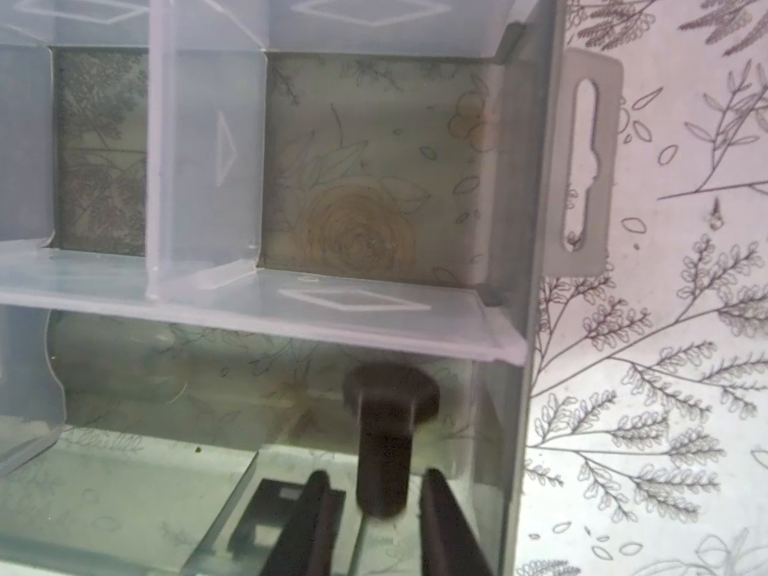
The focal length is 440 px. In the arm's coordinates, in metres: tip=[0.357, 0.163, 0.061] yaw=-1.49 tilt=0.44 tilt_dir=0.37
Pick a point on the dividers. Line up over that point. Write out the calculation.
Dividers: at (205, 140)
Spot straight below the gripper: (383, 441)
Error right in the image ≈ -0.039 m
Error up in the image ≈ 0.073 m
Image right, in the arm's axes = (cos(yaw), sin(yaw)) = (cos(-1.49), sin(-1.49)) = (0.081, -0.997)
Image up, in the arm's axes = (-sin(yaw), cos(yaw)) = (0.997, 0.081)
Move = error right · image right + error up · image up = -0.039 · (0.081, -0.997) + 0.073 · (0.997, 0.081) = (0.070, 0.045) m
Target = tip + move = (0.357, 0.163) + (0.070, 0.045) = (0.427, 0.208) m
Length of the move = √(0.070² + 0.045²) = 0.083 m
Lined up before moving (within 0.02 m)? 0.083 ≥ 0.02, so no
